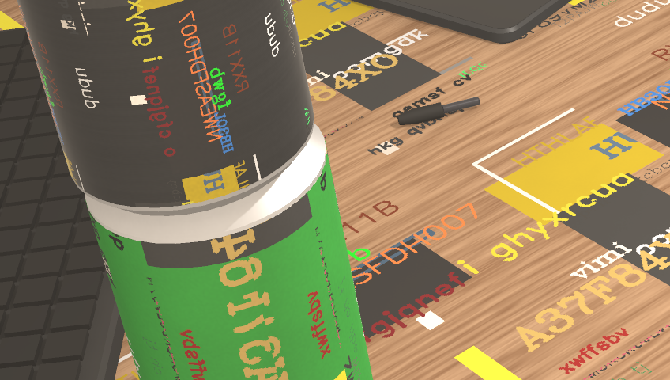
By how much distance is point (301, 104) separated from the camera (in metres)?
0.340

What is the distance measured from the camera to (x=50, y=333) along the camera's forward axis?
0.658 meters

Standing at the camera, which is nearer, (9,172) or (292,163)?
(292,163)

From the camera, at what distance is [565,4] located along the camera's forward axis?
841 millimetres

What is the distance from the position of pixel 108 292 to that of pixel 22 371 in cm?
5.5

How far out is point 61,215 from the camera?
0.728 meters

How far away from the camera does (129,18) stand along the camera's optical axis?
0.307m

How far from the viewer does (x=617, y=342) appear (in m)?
0.623

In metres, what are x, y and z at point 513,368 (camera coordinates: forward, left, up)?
(0.621, -0.067, -0.067)

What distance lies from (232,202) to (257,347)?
0.115 ft

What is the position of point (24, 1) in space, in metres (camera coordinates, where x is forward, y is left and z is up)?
(0.319, 0.060, 0.036)

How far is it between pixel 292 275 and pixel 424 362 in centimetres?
29.0

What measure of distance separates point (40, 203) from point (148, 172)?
0.428 meters

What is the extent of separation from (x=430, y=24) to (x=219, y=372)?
514 millimetres

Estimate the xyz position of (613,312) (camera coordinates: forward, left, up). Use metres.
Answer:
(0.638, -0.107, -0.047)

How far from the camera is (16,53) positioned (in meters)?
0.864

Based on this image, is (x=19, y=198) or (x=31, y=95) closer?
(x=19, y=198)

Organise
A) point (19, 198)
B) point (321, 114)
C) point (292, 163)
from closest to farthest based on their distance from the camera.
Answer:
point (292, 163) → point (19, 198) → point (321, 114)

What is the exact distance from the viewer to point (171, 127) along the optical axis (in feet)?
1.052

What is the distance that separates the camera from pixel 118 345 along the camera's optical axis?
66.3cm

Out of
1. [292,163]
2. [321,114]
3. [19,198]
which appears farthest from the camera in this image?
[321,114]

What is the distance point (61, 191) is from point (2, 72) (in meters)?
0.129
